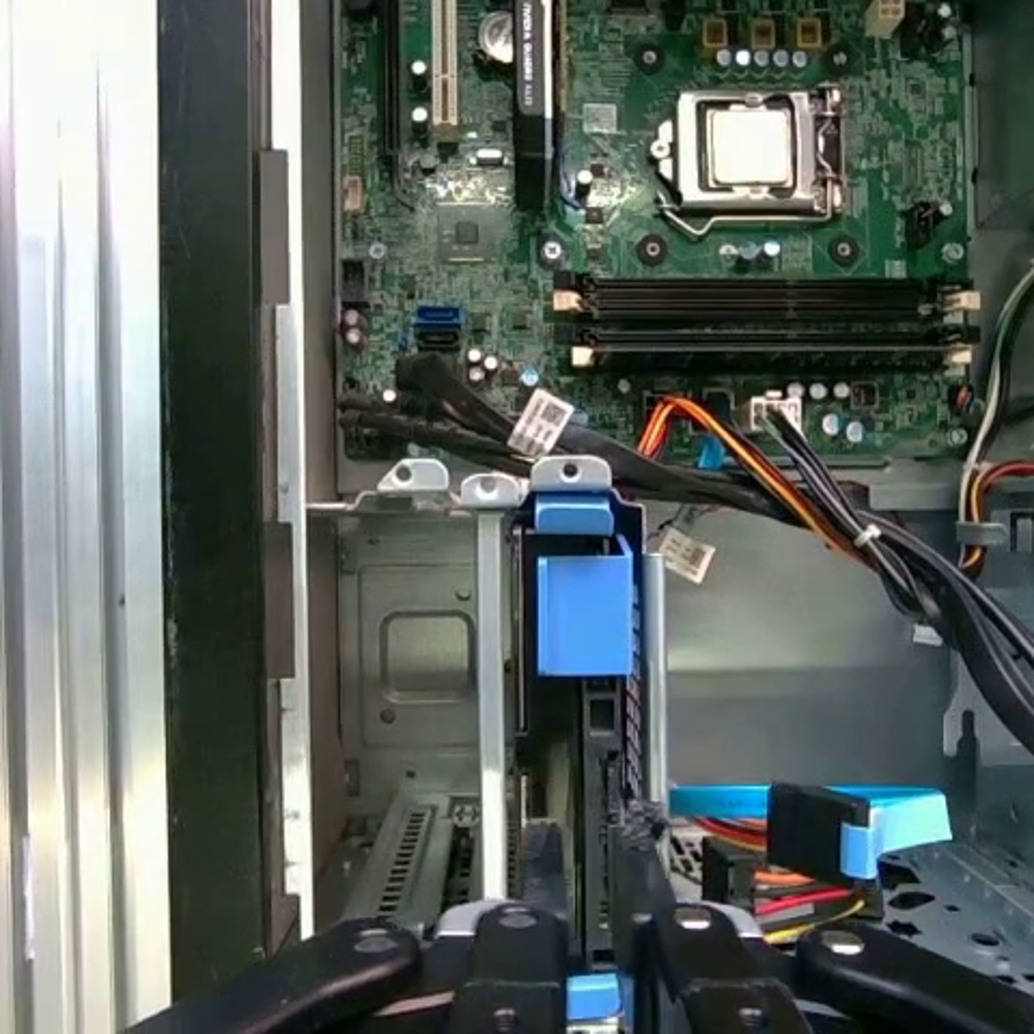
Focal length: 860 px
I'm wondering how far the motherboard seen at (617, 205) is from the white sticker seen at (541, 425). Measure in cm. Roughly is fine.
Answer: 12
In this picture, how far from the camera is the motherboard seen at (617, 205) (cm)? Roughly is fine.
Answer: 33
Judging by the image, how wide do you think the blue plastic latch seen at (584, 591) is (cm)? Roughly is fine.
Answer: 2
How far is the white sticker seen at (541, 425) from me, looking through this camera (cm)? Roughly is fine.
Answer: 26
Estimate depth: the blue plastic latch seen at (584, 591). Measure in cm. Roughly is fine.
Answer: 19
